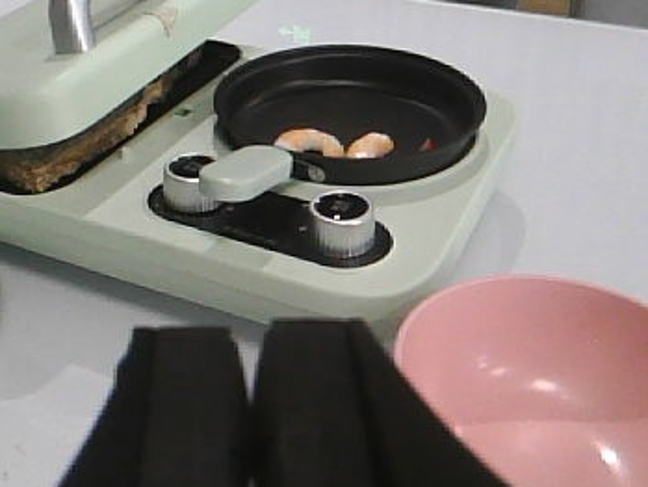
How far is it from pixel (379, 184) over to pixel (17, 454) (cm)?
Somewhere around 22.7 centimeters.

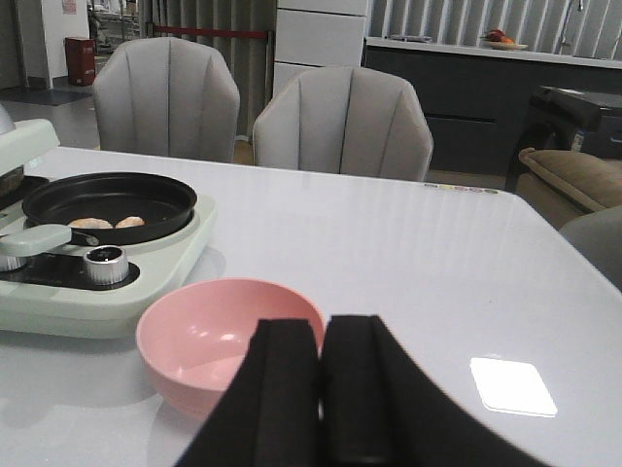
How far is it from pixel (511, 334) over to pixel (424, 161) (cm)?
Somewhere around 77.9 centimeters.

